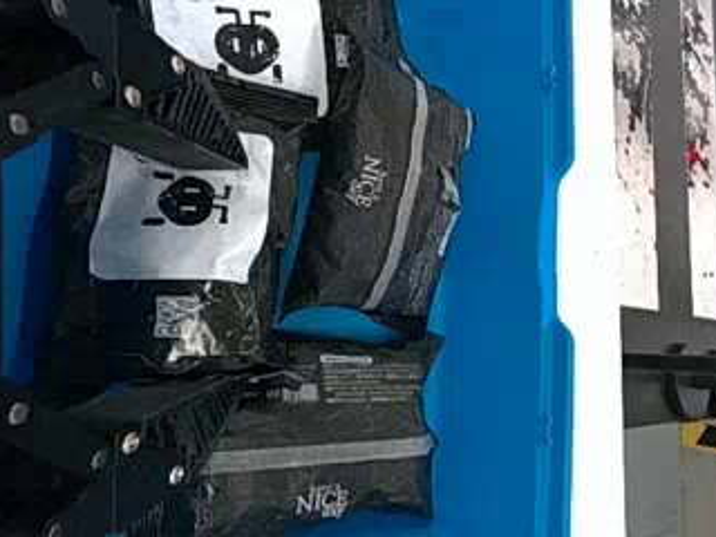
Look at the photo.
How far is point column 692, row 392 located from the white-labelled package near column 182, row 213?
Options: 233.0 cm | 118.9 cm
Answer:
233.0 cm
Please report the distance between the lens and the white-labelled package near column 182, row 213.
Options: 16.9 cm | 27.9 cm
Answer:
16.9 cm
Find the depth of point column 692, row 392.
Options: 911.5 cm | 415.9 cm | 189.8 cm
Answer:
189.8 cm
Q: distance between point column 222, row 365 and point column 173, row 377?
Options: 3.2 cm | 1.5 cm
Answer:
1.5 cm
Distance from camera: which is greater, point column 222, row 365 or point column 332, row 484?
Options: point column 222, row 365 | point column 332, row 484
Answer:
point column 332, row 484
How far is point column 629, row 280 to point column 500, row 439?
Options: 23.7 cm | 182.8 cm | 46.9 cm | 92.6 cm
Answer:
182.8 cm
